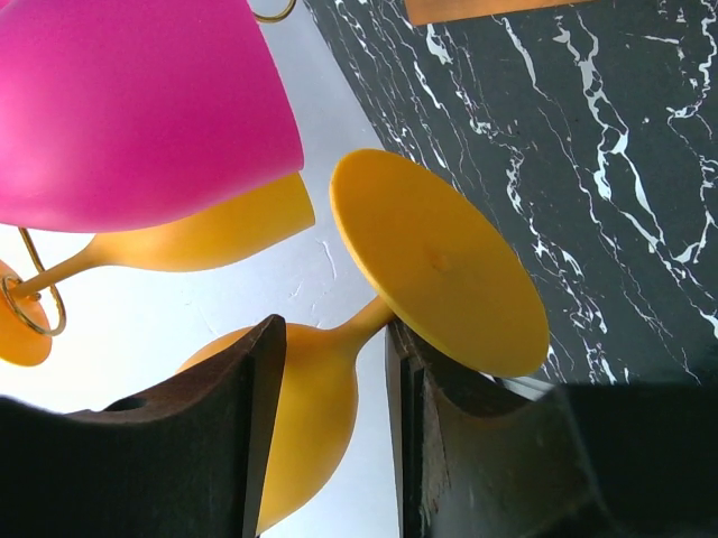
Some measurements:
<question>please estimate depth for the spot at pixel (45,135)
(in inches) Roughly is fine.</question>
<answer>About 5 inches</answer>
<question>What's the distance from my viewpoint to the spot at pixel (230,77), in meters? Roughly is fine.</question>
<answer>About 0.12 meters</answer>
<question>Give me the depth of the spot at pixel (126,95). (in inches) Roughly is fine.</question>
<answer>About 5 inches</answer>
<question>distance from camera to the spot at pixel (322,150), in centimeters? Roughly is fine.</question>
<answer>About 66 centimeters</answer>
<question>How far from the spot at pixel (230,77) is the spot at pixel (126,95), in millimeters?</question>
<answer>About 28 millimeters</answer>
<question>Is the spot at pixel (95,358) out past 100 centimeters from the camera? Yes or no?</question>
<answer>No</answer>
